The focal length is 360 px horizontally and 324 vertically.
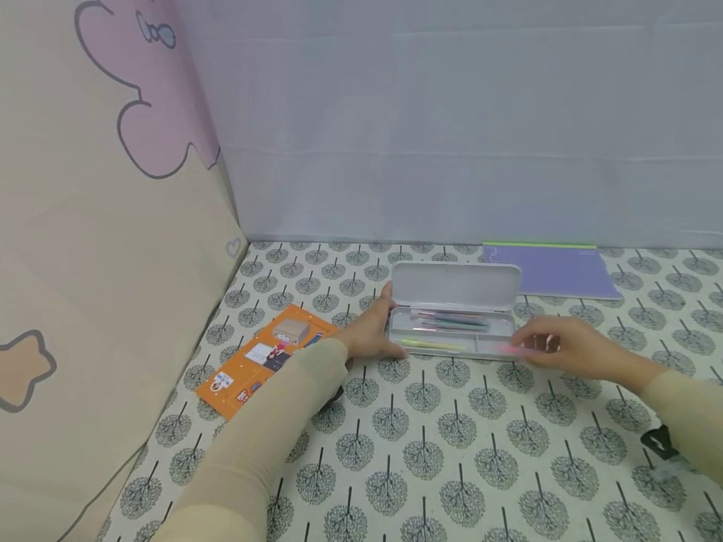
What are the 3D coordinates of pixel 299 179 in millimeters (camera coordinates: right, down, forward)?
(-124, -202, 706)

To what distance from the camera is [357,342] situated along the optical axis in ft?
1.694

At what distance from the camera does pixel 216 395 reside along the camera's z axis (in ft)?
1.741

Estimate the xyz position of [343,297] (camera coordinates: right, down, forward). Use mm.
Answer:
(-34, 55, 672)

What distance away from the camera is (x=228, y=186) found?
737mm

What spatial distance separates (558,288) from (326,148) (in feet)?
1.644

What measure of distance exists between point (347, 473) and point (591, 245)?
62.7 centimetres

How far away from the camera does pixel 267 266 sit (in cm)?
74.7

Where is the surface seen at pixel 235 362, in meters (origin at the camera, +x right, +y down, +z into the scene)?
(-0.202, 0.163, 0.568)

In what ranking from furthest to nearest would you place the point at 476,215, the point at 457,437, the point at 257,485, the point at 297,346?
the point at 476,215 → the point at 297,346 → the point at 457,437 → the point at 257,485

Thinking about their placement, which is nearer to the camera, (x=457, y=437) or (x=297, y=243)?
(x=457, y=437)

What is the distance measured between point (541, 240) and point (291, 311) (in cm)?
50.5

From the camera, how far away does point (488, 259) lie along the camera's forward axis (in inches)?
27.96

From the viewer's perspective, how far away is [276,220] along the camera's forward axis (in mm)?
774

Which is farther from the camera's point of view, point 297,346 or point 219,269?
point 219,269

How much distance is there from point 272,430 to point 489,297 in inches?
16.02

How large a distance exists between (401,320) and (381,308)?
67mm

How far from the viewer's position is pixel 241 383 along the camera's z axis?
54.0cm

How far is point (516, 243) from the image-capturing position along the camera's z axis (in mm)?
731

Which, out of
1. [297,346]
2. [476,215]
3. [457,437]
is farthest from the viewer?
[476,215]

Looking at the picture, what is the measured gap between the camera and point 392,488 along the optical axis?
441 millimetres

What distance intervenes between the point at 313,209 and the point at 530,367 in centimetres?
50.6

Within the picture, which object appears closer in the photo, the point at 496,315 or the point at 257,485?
the point at 257,485
